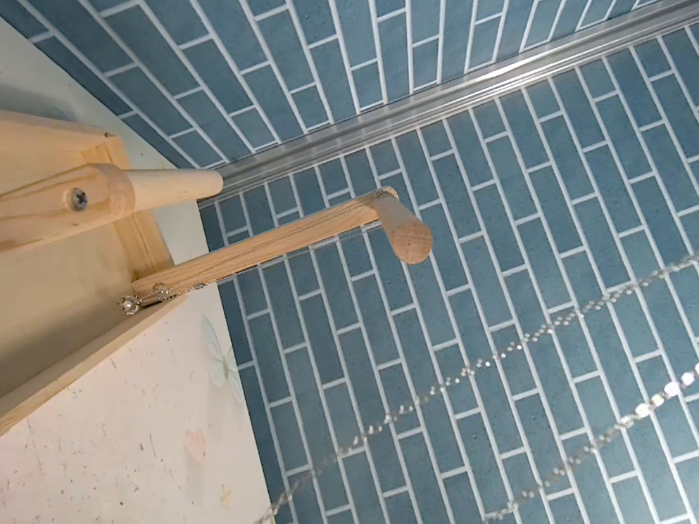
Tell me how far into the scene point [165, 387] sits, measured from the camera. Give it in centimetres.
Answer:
approximately 44.0 centimetres
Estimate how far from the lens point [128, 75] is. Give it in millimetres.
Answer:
approximately 519 millimetres
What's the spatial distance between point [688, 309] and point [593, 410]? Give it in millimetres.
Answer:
approximately 178 millimetres
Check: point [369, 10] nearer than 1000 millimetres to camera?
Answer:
yes
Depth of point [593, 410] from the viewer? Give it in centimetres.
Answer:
approximately 59.0 centimetres
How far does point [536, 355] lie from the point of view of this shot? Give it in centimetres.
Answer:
approximately 61.6 centimetres
